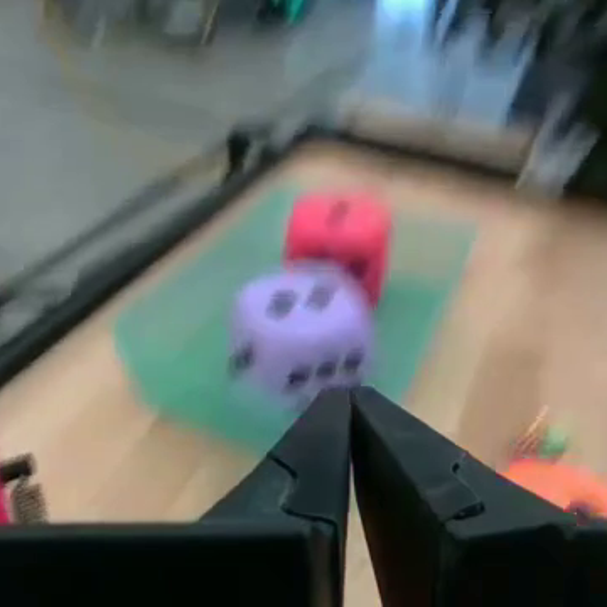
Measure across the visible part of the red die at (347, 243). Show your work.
True size ≈ 7.9 cm
Edges: (286, 228), (386, 253)
Size in pixels = √((386 − 286)² + (253 − 228)²) = 103 px
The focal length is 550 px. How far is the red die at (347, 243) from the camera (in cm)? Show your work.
Depth = focal length × true size / size in pixels = 550 × 7.9 / 103 = 42.2 cm
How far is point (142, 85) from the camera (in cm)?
343.4
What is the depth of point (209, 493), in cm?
33.7
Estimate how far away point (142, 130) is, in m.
2.912
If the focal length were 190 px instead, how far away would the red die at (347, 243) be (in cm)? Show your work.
Depth = focal length × true size / size in pixels = 190 × 7.9 / 103 = 14.6 cm
